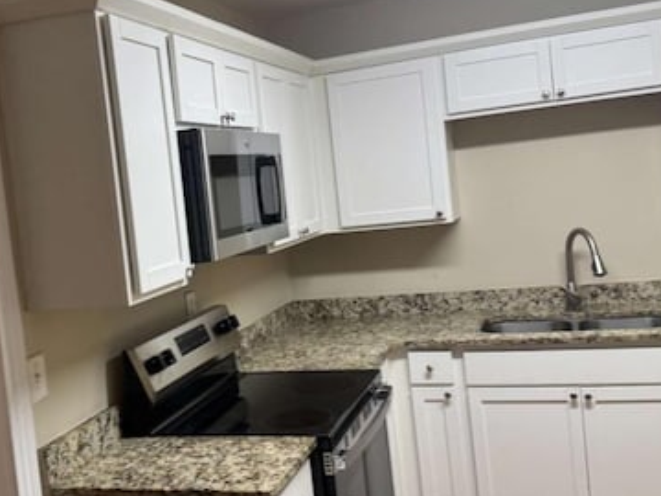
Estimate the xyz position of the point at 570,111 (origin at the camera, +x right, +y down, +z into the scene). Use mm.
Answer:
(1075, -620, 3842)

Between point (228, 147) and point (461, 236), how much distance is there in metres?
1.77

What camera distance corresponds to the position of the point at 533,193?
3.94 m

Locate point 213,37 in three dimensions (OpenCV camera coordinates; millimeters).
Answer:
(-380, -685, 2632)

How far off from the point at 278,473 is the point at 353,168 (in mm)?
2021

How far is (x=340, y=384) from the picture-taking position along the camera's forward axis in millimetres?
2857

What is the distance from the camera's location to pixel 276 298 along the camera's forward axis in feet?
13.3

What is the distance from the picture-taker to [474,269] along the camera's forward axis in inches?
159

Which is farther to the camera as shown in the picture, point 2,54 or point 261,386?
point 261,386

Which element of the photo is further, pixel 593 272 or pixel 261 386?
pixel 593 272

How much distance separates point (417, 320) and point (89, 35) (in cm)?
237

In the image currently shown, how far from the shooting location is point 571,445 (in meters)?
3.34

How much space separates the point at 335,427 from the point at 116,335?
759 mm

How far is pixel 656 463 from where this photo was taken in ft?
10.7

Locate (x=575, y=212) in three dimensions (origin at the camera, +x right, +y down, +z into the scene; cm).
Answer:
(111, -17, 390)

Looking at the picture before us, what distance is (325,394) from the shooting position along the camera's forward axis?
2752 millimetres

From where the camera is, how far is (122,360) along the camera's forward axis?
2.55m

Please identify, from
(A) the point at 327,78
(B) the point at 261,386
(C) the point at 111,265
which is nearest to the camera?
(C) the point at 111,265

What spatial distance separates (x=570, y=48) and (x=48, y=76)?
231 cm

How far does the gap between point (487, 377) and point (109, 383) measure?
1.60 metres

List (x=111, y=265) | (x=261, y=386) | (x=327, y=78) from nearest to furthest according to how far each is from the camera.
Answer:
1. (x=111, y=265)
2. (x=261, y=386)
3. (x=327, y=78)

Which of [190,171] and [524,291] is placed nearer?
[190,171]

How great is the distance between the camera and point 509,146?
3.94 metres
